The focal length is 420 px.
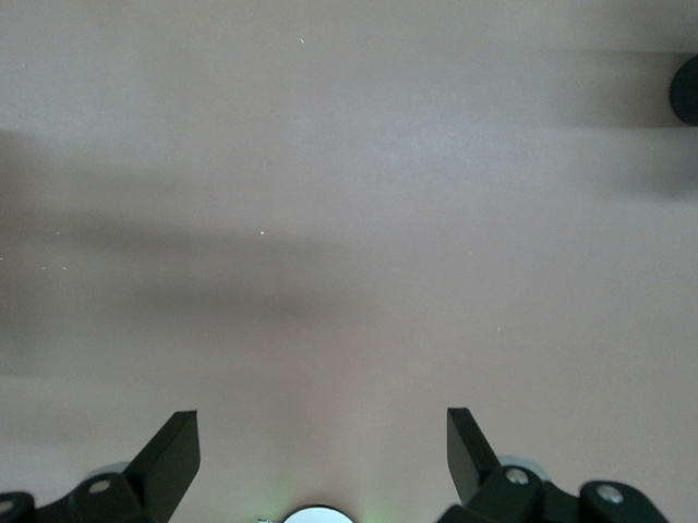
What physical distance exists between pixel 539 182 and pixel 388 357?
347mm

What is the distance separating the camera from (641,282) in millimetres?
636

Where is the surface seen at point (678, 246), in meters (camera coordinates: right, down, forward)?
(0.489, -0.025, 0.625)

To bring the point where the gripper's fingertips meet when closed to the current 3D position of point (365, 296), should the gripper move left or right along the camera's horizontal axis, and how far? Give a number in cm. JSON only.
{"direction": "right", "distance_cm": 3.3}

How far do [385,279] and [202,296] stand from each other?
0.285 m

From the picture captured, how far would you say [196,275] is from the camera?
2.128 ft

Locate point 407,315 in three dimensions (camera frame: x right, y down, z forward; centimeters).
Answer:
(8.6, 8.1, 65.4)

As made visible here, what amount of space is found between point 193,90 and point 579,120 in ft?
1.807

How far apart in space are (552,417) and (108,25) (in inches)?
35.08

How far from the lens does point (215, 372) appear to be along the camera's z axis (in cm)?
67.8

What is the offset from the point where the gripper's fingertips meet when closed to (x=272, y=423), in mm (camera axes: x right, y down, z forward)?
(-120, 204, 529)

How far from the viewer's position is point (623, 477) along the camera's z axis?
0.700m

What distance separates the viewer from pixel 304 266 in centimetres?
64.2

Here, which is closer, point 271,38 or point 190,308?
point 271,38

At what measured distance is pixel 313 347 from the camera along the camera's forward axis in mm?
667

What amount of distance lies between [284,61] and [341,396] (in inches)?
20.18

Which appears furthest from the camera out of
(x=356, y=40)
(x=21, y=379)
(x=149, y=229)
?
(x=21, y=379)

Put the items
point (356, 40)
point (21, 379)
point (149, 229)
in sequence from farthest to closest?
point (21, 379) → point (149, 229) → point (356, 40)

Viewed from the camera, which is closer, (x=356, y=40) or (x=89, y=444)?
(x=356, y=40)

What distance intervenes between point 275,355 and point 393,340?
0.188 metres

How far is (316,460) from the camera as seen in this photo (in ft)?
2.313

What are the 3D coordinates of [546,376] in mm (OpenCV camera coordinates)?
(311, 181, 669)

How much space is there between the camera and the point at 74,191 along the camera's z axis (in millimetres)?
628

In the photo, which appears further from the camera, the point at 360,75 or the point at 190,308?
the point at 190,308

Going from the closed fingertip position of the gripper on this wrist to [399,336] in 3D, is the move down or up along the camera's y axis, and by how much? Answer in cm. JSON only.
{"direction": "down", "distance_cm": 5.4}

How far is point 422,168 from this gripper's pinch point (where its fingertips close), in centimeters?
50.2

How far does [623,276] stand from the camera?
2.084 ft
